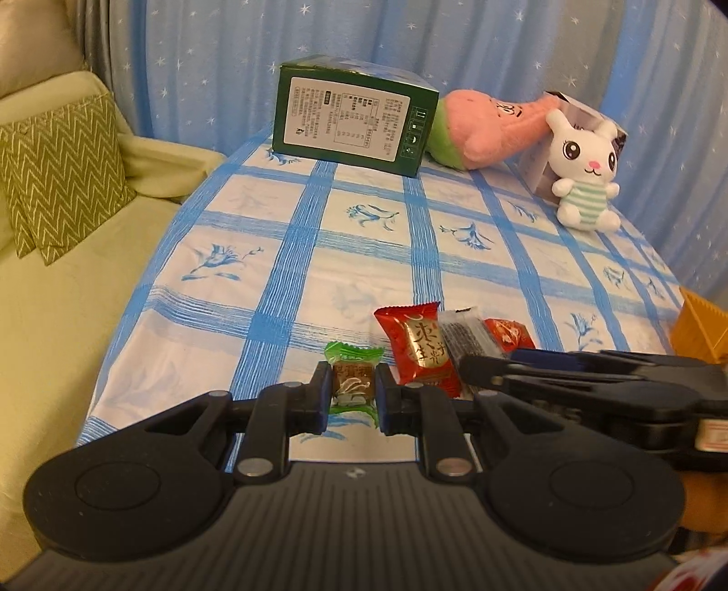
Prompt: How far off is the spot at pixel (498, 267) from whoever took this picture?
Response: Around 33.3 cm.

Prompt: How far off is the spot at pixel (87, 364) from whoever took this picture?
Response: Around 49.3 cm.

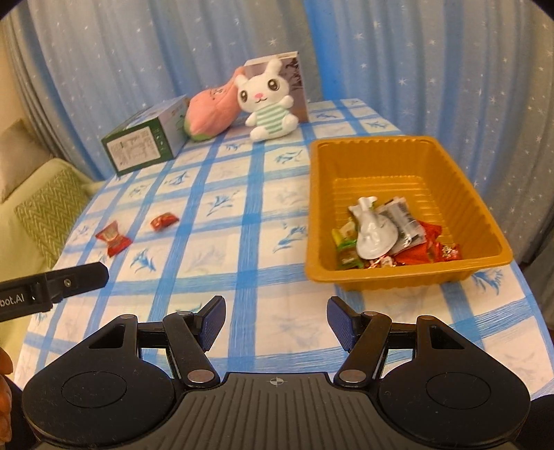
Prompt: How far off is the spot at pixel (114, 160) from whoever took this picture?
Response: Around 61.4 cm.

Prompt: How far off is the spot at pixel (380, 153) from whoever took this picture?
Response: Around 38.6 cm.

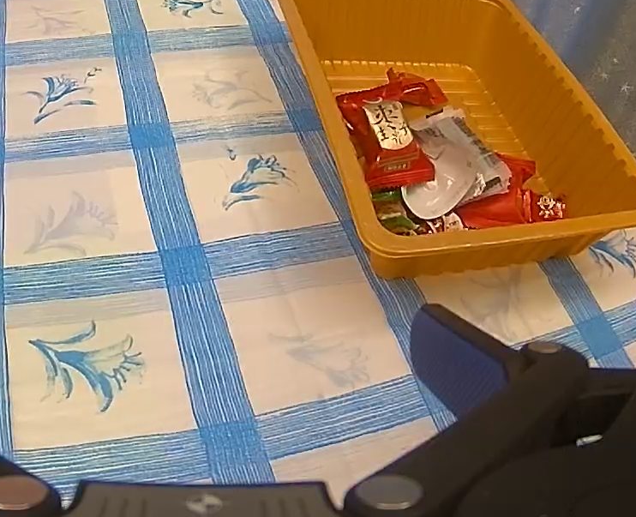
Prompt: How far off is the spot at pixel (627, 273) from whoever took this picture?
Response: Around 42.7 cm.

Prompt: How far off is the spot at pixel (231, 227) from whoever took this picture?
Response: Around 38.9 cm.

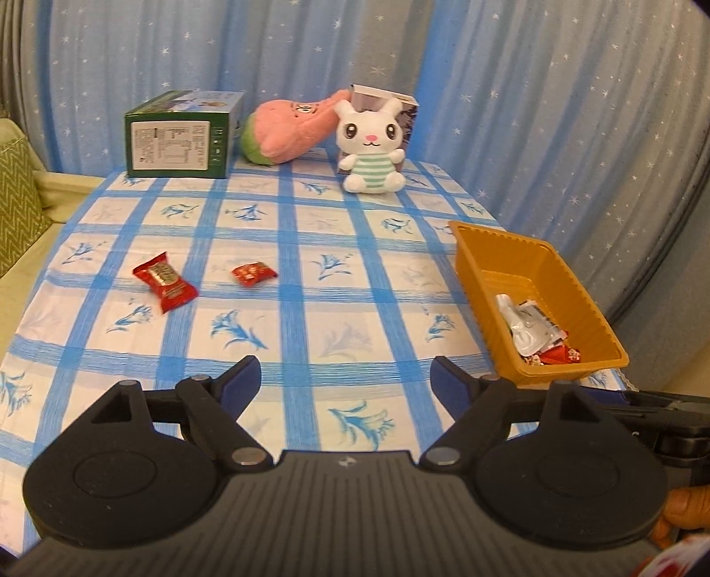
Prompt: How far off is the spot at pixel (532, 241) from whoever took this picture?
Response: Around 49.5 cm.

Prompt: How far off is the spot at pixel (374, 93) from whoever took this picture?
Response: Around 58.9 cm.

